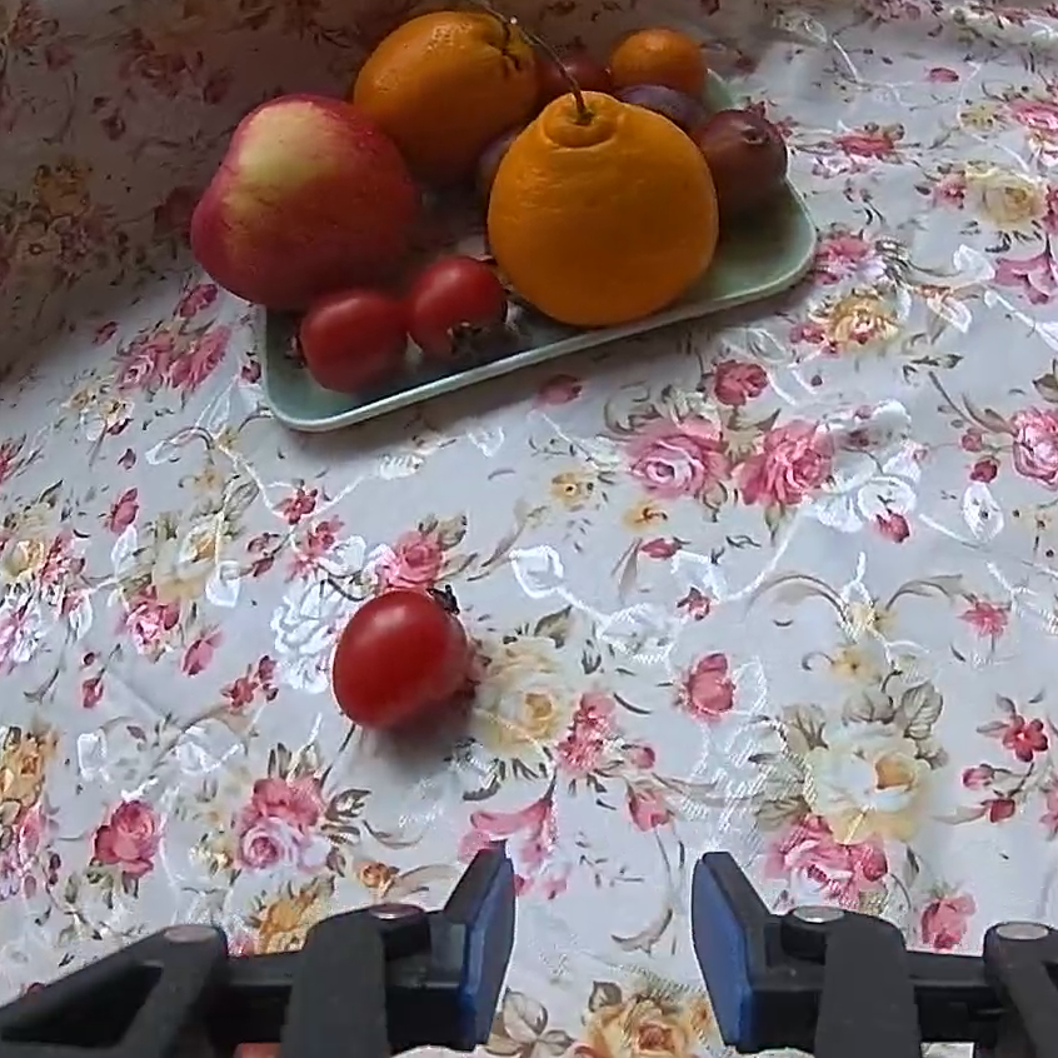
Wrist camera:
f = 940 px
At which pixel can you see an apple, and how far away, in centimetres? x=304, y=200, 24.6 cm
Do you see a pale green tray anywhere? Yes
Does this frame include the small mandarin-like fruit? Yes
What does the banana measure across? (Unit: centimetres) I can't find the banana in this picture.
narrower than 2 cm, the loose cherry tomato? No
